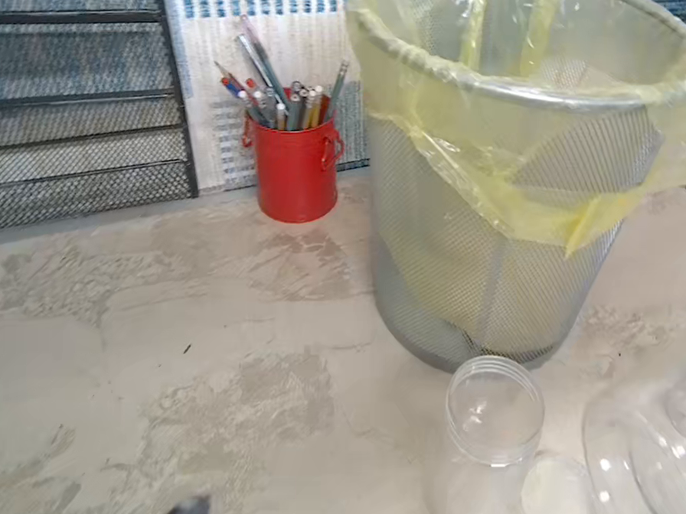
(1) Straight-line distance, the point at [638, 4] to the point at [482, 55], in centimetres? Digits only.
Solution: 14.8
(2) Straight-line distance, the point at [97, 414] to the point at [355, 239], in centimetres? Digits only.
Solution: 25.8
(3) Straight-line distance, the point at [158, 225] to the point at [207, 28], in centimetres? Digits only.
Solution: 20.0
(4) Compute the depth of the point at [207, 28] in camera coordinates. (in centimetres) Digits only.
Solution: 55.2
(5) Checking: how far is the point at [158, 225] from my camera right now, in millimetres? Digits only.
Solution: 608
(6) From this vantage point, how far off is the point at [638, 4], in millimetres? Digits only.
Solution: 362
